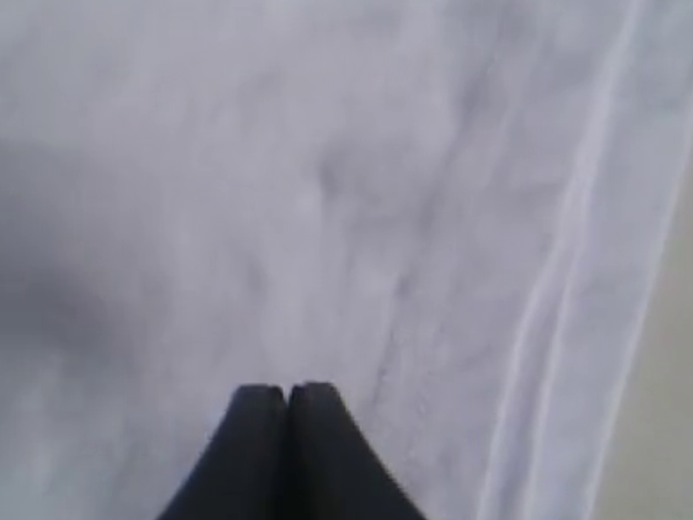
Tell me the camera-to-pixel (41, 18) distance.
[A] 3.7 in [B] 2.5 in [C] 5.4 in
C
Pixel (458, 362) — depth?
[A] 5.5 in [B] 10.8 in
A
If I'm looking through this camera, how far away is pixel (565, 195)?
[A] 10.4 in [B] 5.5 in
B
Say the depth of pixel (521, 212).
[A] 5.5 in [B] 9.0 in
A
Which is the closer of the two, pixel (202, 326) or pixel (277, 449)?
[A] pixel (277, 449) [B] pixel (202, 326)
A
